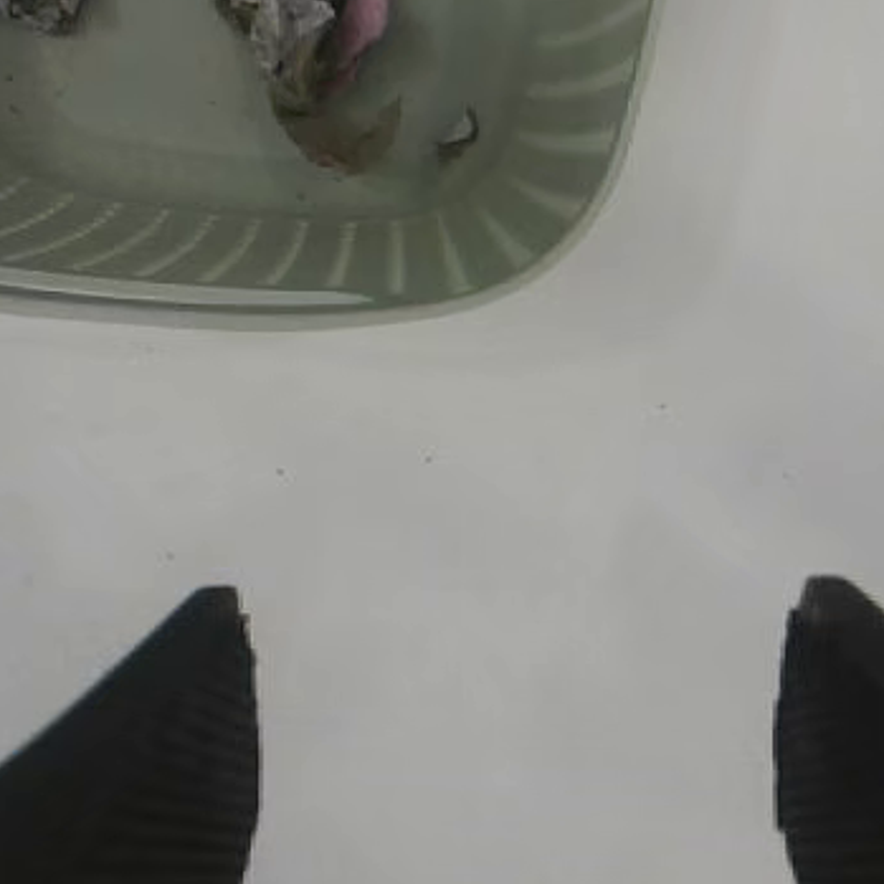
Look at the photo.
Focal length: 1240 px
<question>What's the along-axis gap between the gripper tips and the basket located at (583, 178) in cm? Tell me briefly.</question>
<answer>Still 9.4 cm.</answer>
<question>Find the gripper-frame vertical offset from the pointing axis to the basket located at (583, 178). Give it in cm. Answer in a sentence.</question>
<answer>Offset is 1.7 cm up.</answer>
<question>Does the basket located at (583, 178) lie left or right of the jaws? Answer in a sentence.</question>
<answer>The answer is right.</answer>
